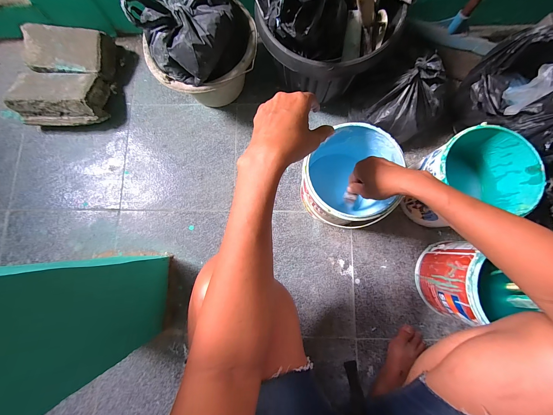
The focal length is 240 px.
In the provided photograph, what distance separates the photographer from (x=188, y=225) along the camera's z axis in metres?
0.61

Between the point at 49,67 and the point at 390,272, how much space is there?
40.57 inches

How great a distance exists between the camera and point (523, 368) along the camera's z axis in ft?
0.77

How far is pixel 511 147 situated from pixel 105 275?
77.4cm

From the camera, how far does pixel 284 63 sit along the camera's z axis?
0.45 metres

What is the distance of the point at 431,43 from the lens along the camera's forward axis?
62.9cm

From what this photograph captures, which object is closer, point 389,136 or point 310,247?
point 389,136

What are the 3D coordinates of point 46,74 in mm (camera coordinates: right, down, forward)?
(-608, -353, 623)

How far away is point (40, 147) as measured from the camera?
25.79 inches

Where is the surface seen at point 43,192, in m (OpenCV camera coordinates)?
(-0.619, -0.039, 0.625)

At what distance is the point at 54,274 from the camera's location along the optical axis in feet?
0.96

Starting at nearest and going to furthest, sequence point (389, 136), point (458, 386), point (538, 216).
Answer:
point (458, 386)
point (389, 136)
point (538, 216)

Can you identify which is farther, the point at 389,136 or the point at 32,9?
the point at 32,9

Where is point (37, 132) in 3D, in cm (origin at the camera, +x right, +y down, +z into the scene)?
(-66.2, -20.9, 65.3)

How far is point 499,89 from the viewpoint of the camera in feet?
1.56

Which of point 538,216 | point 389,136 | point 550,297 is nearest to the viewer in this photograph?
point 550,297

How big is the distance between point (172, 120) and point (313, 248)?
0.52 meters

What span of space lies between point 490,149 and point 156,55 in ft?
2.35

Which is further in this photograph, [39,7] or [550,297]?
[39,7]

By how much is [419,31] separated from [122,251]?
0.96 m

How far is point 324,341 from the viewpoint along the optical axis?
554 mm

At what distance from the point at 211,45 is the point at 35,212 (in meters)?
0.63

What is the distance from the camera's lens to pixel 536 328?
0.25 metres
